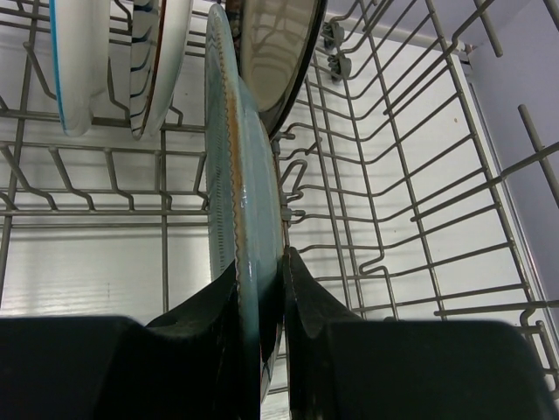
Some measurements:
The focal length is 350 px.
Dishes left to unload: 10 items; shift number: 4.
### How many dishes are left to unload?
There are 10 items left to unload.

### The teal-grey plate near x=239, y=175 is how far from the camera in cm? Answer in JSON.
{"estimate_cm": 10.3}

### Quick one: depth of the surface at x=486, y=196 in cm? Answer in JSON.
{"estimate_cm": 49.3}

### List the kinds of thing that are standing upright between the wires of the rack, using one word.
Dishes

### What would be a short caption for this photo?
Gripper at a plate in a dish rack

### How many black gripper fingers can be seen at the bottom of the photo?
Two fingers.

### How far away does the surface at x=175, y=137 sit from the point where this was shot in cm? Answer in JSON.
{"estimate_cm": 32.5}

